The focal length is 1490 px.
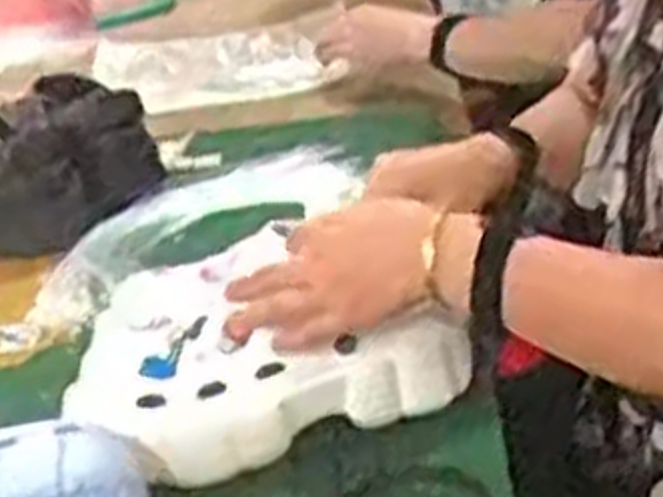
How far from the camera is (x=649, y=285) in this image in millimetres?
859

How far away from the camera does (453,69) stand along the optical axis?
5.733 feet

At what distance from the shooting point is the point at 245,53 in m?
2.01

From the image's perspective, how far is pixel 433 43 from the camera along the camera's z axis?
173.4 centimetres

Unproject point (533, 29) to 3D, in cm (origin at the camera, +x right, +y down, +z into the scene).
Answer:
(23.1, -25.0, 169.4)

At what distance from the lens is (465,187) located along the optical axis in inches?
41.75

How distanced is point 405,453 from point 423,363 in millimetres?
71

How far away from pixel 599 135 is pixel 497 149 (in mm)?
95

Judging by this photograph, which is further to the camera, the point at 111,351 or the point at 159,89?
the point at 159,89

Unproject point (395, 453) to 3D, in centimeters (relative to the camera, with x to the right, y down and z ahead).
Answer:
(4.2, 13.5, 97.5)

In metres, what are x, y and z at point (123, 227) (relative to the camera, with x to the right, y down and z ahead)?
(-0.195, -0.019, 1.416)

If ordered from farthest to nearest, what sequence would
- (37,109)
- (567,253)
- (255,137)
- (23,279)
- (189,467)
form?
(255,137) > (37,109) > (23,279) > (189,467) > (567,253)

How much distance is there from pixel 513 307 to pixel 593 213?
0.19m

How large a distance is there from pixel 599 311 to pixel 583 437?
0.844 feet

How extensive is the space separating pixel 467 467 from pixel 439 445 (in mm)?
33

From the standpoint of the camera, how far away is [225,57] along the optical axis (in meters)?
2.01

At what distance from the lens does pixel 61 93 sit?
151.3 cm

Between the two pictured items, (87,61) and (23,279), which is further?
(87,61)

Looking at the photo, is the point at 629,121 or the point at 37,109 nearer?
the point at 629,121

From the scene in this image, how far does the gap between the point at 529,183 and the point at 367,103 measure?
2.423ft

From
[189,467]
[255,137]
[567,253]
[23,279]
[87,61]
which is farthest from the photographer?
[87,61]

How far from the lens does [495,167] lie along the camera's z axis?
1.06 m

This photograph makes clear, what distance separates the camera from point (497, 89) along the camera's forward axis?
1.71 m
